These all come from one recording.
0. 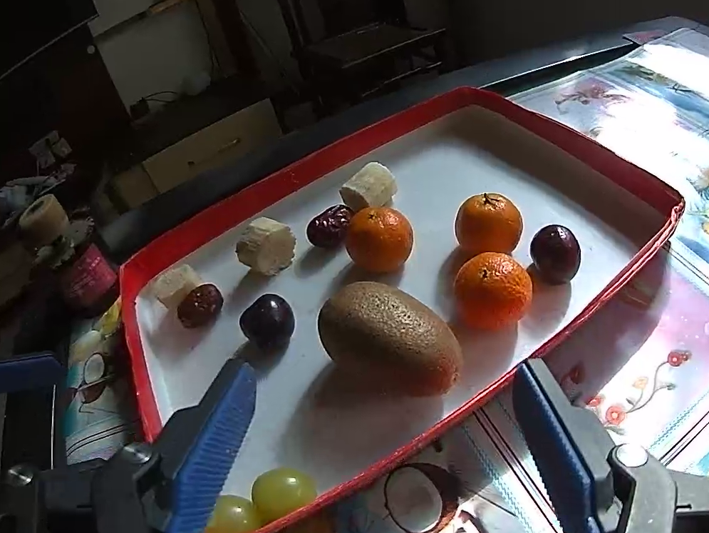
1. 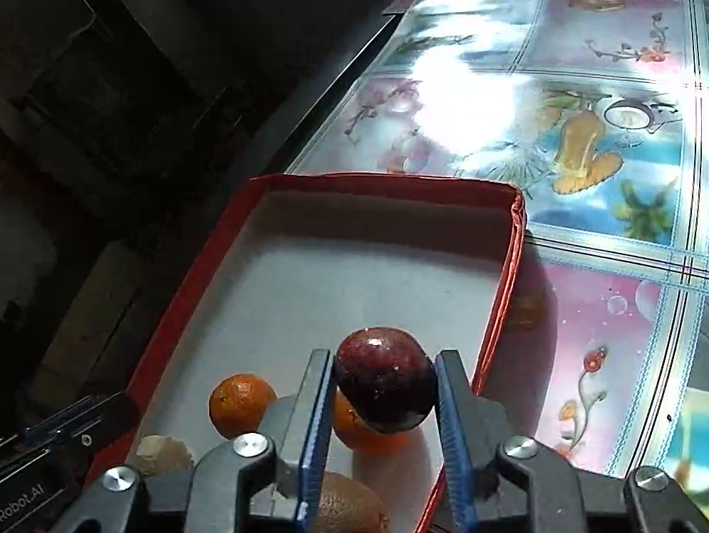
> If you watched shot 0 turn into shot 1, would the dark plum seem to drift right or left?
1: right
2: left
2
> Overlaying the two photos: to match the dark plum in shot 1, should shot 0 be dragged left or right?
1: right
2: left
2
